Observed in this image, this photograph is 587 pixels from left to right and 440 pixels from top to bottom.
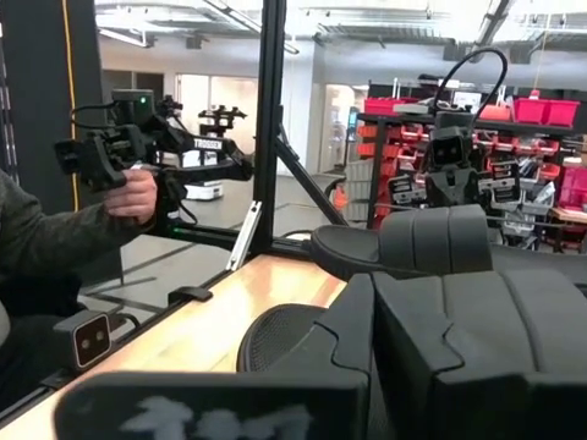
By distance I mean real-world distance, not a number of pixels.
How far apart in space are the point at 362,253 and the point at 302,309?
0.103m

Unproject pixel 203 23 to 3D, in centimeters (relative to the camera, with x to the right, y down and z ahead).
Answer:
(-93.3, -206.9, 425.0)

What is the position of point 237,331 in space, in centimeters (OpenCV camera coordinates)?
(-6.7, 13.7, 49.2)

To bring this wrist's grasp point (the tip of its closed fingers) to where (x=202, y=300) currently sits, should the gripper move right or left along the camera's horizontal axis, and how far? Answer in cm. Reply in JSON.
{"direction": "left", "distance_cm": 14.7}

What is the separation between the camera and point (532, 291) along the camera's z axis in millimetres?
130

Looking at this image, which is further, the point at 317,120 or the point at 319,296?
the point at 317,120

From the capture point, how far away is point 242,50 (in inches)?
165.76

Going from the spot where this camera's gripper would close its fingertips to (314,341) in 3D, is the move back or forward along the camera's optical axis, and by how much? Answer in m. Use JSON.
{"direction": "back", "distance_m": 0.041}

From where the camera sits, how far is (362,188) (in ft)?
8.012

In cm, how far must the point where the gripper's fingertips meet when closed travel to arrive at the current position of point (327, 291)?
51.8

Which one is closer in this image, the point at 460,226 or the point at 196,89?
the point at 460,226

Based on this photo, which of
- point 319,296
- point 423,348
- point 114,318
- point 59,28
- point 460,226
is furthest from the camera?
point 59,28

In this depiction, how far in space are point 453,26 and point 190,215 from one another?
349.8 centimetres

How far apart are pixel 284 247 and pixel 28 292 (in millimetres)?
472

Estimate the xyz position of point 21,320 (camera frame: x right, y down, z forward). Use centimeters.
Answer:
(-46.3, 17.3, 71.7)

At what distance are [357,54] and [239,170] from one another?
3.662m

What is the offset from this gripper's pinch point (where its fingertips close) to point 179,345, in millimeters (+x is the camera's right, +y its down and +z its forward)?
(-149, 124, 354)

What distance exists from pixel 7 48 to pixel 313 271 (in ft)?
5.761

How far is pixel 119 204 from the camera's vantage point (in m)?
0.646

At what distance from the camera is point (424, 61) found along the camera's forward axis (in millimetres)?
3852

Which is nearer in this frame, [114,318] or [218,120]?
[114,318]

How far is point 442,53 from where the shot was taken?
3.799 meters

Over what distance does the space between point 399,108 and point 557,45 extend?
2.430m

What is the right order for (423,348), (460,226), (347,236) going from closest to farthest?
(423,348)
(460,226)
(347,236)

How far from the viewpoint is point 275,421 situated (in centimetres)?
3.6

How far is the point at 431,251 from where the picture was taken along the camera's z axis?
10.44 inches

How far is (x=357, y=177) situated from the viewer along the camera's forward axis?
2.456m
